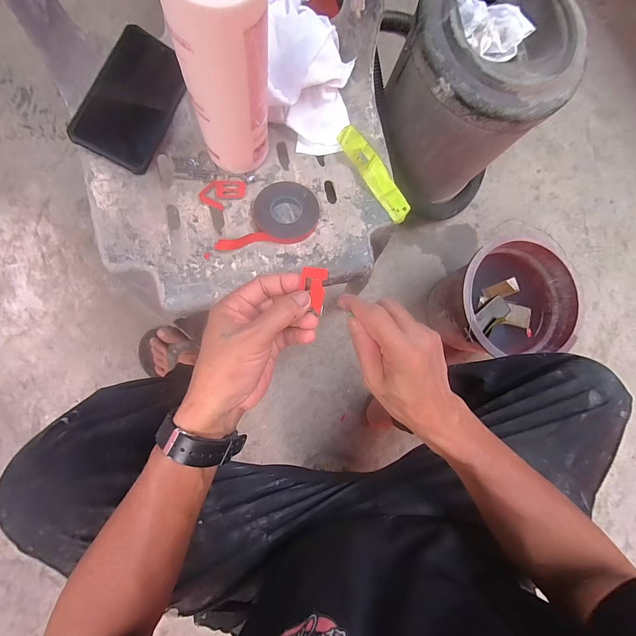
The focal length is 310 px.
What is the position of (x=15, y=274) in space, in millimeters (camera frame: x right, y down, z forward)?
(-661, -94, 686)

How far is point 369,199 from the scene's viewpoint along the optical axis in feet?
1.358

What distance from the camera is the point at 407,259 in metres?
0.837

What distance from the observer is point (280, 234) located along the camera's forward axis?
0.404 metres

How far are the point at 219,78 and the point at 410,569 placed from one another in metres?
0.464

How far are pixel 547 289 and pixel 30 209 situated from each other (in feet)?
3.860

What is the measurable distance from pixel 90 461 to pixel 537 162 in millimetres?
1215

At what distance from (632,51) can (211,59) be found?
4.833 ft

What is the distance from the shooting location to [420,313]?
0.844 meters

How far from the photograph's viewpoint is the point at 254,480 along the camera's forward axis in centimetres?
37.3

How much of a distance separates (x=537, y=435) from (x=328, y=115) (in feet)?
1.607

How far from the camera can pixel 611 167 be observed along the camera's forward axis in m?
0.941

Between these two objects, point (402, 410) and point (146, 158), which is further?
point (146, 158)

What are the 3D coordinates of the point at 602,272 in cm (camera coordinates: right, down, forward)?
(84.0, -13.4, 92.7)

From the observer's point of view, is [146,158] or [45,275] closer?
[146,158]

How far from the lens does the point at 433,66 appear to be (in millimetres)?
481

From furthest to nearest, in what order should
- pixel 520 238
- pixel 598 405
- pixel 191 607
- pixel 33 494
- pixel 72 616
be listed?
pixel 520 238 > pixel 598 405 > pixel 191 607 > pixel 33 494 > pixel 72 616

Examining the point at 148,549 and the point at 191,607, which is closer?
the point at 148,549

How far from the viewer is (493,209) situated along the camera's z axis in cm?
87.6

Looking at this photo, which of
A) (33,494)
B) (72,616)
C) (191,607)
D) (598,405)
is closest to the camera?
(72,616)

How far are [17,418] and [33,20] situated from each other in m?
0.715

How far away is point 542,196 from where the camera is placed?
3.010 ft

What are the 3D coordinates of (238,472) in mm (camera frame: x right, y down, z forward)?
(-95, 184, 372)
